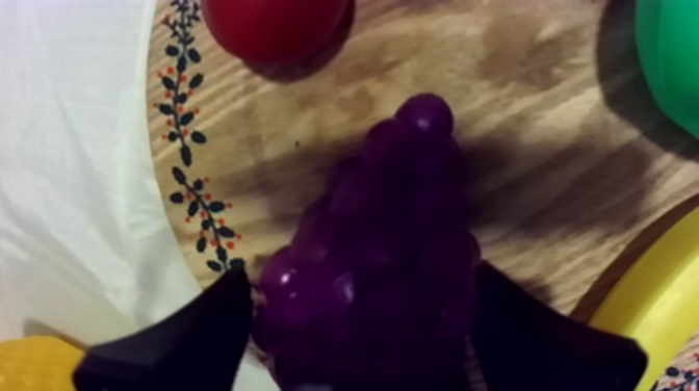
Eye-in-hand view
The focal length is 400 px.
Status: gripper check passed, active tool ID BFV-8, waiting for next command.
Measure how far the banana near 650,303 and the point near 277,27 are from each other. I need it in millimetres. Number only. -> 146
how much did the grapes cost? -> Can't tell from a photo.
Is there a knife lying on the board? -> No, I don't see a knife on it.
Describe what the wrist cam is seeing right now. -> A bunch of purple toy-looking grapes sits between two dark gripper fingers, over a wooden board with a painted leafy border. Parts of red, green and yellow objects show around the edges. There's white cloth on the left.
How far from the camera would you say the banana near 650,303 is, in millimetres? Number only. -> 98
the depth at the point near 277,27, in millimetres? Number only. -> 113
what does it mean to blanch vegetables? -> Boil briefly, then chill in ice water.
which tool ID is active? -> The active tool ID is BFV-8.
